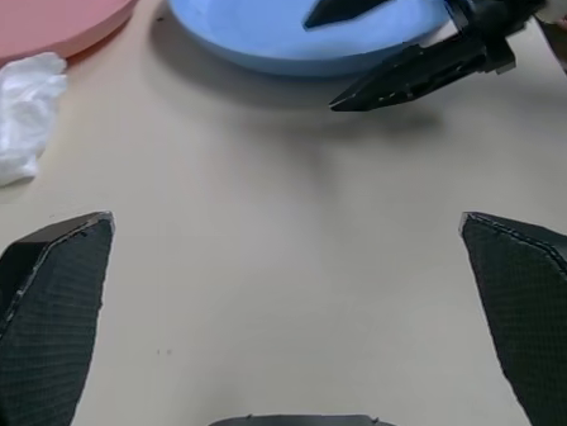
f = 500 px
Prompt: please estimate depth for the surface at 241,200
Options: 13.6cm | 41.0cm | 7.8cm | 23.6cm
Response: 23.6cm

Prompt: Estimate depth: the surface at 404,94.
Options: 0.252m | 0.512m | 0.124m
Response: 0.252m

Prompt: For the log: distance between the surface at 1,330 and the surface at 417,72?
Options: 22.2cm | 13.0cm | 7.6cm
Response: 22.2cm

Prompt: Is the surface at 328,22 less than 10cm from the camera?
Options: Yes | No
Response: No

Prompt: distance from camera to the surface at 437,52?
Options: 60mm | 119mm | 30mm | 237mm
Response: 237mm

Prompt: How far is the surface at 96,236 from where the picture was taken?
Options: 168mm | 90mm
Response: 90mm

